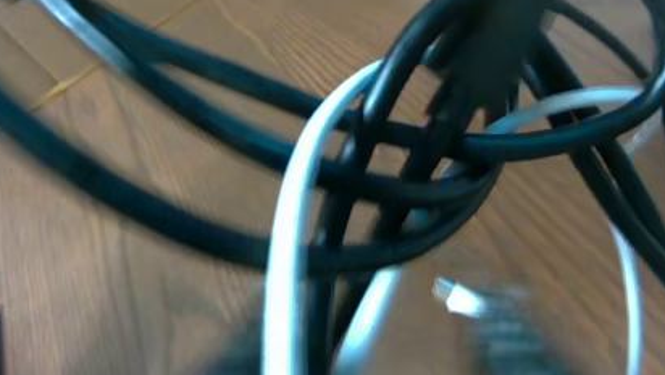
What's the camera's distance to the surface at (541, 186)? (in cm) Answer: Around 38.9 cm.
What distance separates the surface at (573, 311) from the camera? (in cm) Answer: Around 32.9 cm.
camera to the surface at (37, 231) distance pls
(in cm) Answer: Around 61.7 cm.
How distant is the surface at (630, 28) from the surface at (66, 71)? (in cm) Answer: Around 76.2 cm.
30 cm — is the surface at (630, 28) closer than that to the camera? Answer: Nope.
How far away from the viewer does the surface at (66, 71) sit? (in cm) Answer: Around 80.7 cm.
